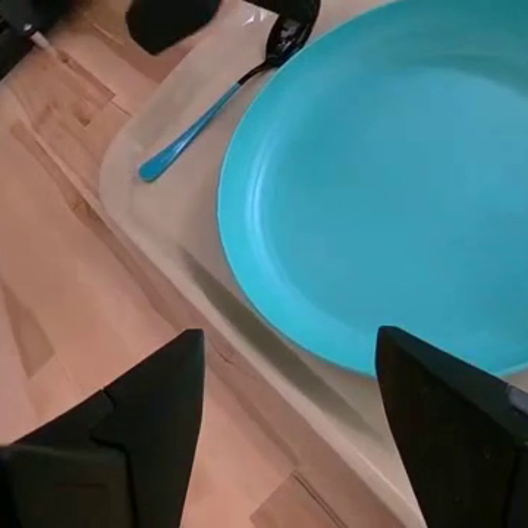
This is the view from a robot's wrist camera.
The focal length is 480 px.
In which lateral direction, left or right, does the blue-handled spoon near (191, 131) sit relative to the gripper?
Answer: Left.
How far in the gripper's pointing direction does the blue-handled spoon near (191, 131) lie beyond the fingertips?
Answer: Approximately 0.315 metres.
